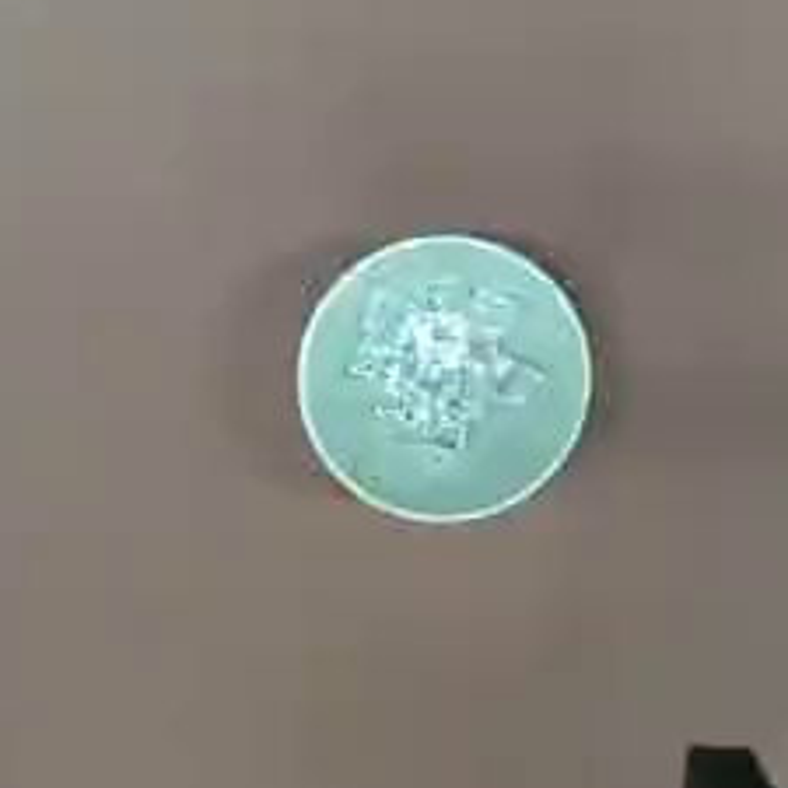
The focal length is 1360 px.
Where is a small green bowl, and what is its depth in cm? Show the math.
Position in the image: (446, 351)
Opposite edges: (299, 379), (590, 379)
Size in the image = 590 - 299 = 291 px
Actual size ≈ 12.4 cm
Distance from the camera = focal length * actual size / size in the image = 1360 * 12.4 / 291 = 58.0 cm
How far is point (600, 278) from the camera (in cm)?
60.6
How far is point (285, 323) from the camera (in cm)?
61.0
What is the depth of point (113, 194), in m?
0.600
